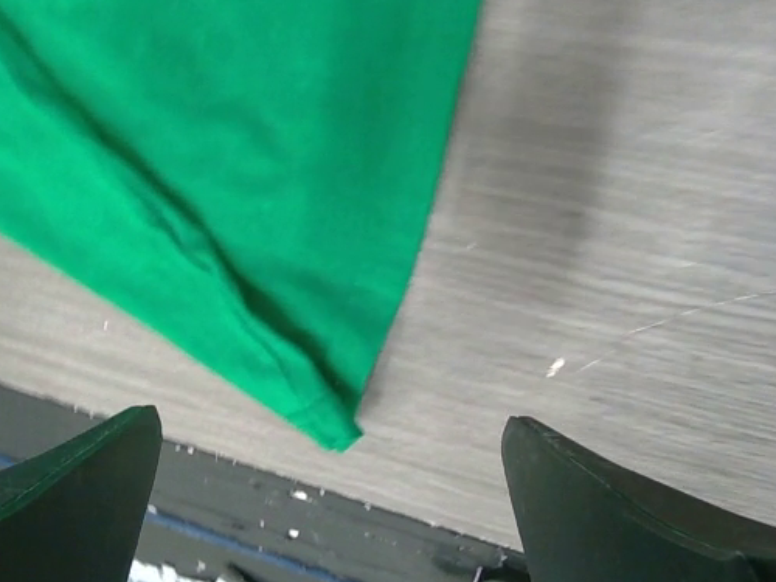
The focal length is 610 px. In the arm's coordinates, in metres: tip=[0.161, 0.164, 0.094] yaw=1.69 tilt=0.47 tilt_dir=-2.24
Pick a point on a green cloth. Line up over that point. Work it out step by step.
Green cloth: at (218, 148)
Where the gripper would land: (408, 289)
Gap right in the picture ≈ -0.070 m
Gap up in the picture ≈ 0.044 m
Picture right, in the arm's axes = (cos(yaw), sin(yaw)) = (cos(1.69), sin(1.69)) = (-0.119, 0.993)
Picture up, in the arm's axes = (-sin(yaw), cos(yaw)) = (-0.993, -0.119)
Move = gap right × picture right + gap up × picture up = -0.070 × (-0.119, 0.993) + 0.044 × (-0.993, -0.119) = (-0.035, -0.075) m
Goal = tip + move = (0.161, 0.164) + (-0.035, -0.075) = (0.126, 0.089) m
Length of the move = √((-0.035)² + (-0.075)²) = 0.083 m
Lined up before the move (within 0.02 m)? 0.083 ≥ 0.02, so no
